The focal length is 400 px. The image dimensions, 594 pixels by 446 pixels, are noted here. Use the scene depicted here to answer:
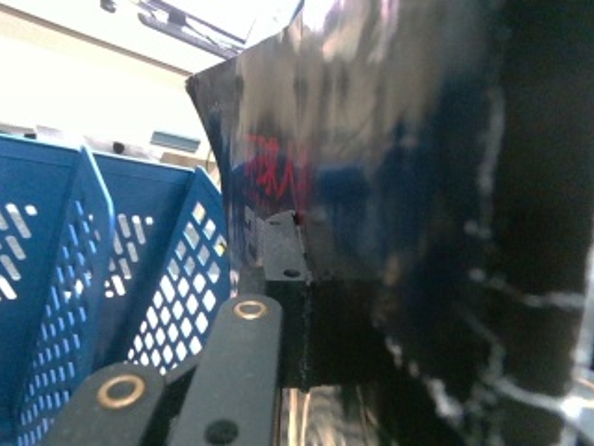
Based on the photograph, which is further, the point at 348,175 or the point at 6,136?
the point at 6,136

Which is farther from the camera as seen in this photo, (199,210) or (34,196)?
(199,210)

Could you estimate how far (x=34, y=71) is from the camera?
121.9 centimetres

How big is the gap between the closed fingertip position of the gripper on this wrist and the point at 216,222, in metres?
0.169

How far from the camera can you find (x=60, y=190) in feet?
0.816

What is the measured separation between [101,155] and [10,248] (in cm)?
8.8

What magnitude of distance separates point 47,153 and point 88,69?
4.247 feet

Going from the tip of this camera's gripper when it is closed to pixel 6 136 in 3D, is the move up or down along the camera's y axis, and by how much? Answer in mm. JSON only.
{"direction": "up", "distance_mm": 57}

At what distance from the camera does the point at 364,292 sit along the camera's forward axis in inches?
2.86

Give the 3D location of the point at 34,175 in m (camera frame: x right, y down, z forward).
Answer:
(-0.162, -0.029, 0.235)

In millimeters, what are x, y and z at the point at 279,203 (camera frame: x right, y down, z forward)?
(-6, -6, 128)

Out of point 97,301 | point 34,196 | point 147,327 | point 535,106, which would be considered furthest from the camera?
point 147,327

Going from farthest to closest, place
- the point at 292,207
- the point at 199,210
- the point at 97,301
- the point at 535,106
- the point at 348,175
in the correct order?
the point at 199,210 → the point at 97,301 → the point at 292,207 → the point at 348,175 → the point at 535,106

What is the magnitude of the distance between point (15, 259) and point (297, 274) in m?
0.259

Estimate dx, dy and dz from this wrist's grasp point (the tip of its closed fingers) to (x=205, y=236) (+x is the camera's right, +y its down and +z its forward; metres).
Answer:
(-0.066, 0.002, 0.169)

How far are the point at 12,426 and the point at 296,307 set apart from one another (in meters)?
0.378

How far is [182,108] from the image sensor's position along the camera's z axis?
5.156 ft

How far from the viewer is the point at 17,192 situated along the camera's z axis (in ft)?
0.771

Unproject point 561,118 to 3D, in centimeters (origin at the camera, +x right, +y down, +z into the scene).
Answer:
(2.5, -1.0, 4.1)

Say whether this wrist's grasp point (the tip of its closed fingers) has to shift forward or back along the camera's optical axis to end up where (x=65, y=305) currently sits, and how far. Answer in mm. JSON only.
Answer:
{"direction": "forward", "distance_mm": 130}

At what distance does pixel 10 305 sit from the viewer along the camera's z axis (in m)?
0.278

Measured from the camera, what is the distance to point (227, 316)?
70mm

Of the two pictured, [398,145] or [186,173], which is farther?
[186,173]

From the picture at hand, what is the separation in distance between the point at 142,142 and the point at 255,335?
166.4cm

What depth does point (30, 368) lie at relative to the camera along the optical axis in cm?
30.0

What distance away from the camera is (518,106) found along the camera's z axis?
0.043m

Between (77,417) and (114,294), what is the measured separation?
0.305 metres
